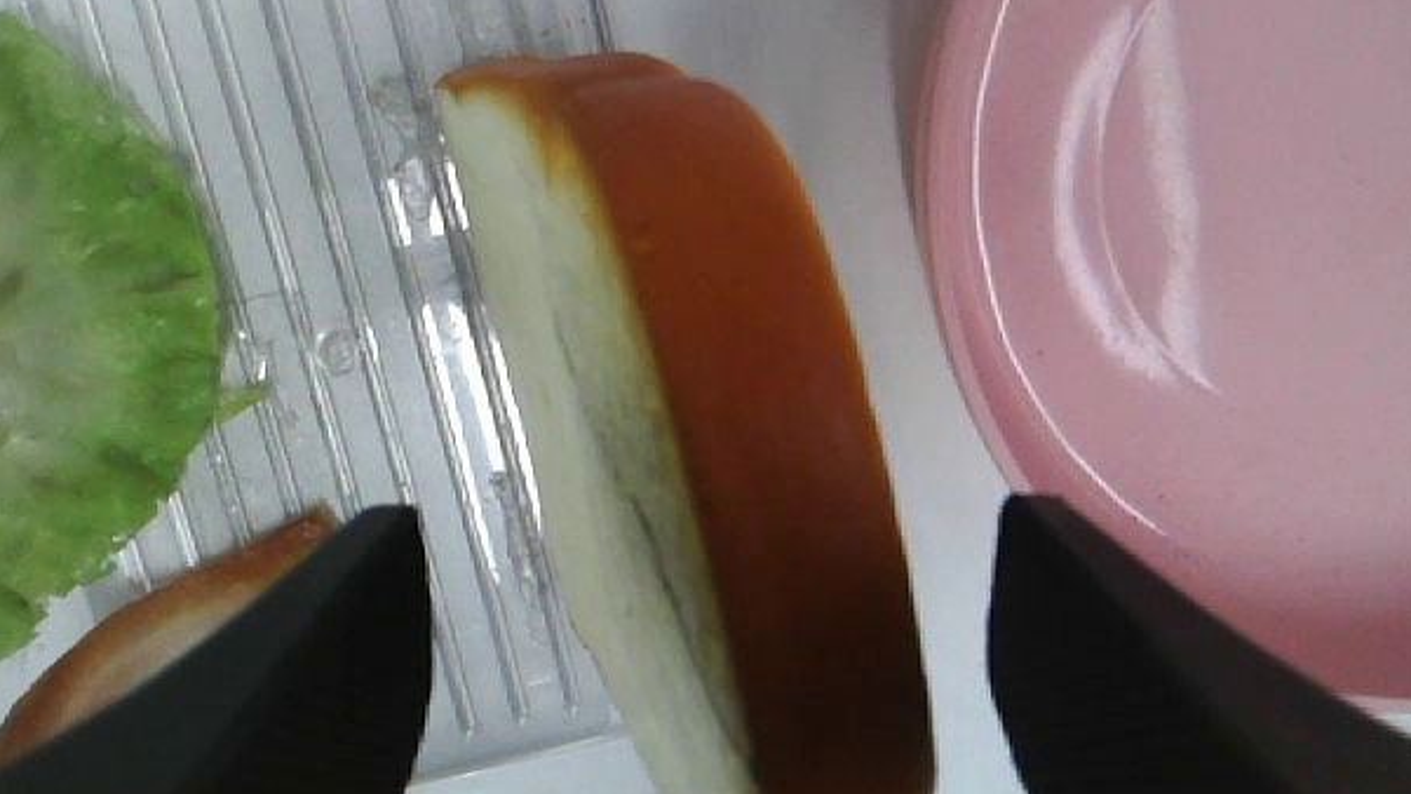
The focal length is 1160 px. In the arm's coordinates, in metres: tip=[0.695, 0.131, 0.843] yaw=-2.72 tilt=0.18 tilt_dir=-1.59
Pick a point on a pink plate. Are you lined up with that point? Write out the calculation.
Pink plate: pixel (1193, 139)
Spot straight below the gripper: (706, 582)
Gap right in the picture: about 0.107 m
Gap up in the picture: about 0.038 m
Picture right, in the arm's axes = (cos(yaw), sin(yaw)) = (cos(-2.72), sin(-2.72)) = (-0.912, -0.409)
Picture up, in the arm's axes = (-sin(yaw), cos(yaw)) = (0.409, -0.912)
Move = gap right * picture right + gap up * picture up = 0.107 * (-0.912, -0.409) + 0.038 * (0.409, -0.912) = (-0.082, -0.078) m
Target = tip + move = (0.695, 0.131) + (-0.082, -0.078) = (0.613, 0.053) m
Length of the move = sqrt((-0.082)^2 + (-0.078)^2) = 0.113 m
Lined up (within 0.02 m)? 0.113 >= 0.02, so no
